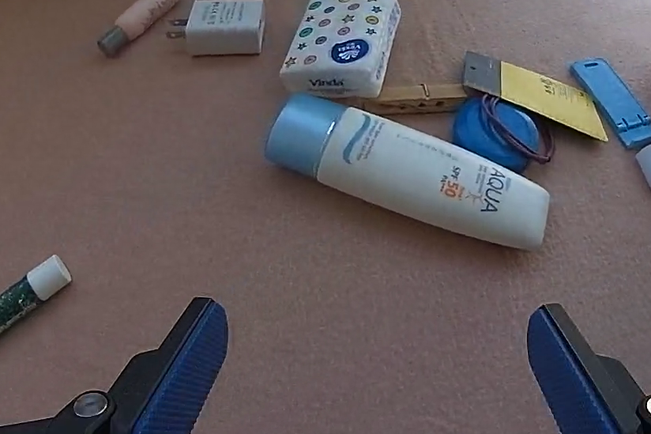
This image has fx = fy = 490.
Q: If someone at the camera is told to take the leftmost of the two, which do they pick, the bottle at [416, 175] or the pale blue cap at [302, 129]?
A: the pale blue cap
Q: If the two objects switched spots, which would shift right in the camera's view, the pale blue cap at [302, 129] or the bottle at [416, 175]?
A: the pale blue cap
